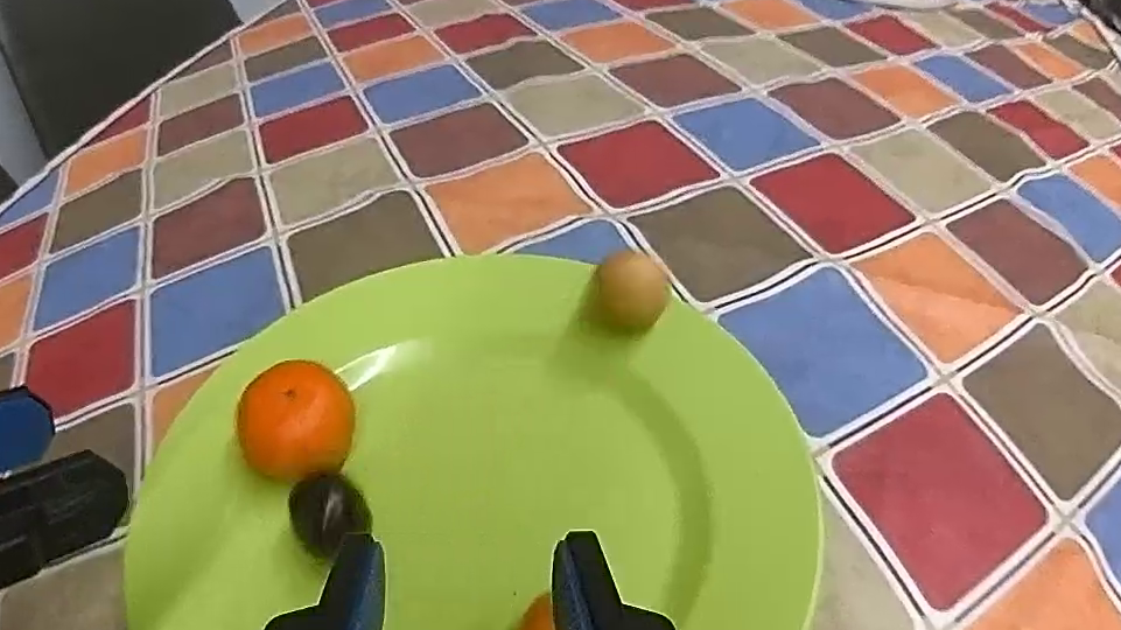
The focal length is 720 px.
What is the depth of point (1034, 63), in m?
0.43
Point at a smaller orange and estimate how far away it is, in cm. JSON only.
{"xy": [298, 411], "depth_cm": 22.6}
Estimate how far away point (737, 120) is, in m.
0.38
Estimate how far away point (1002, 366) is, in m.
0.24
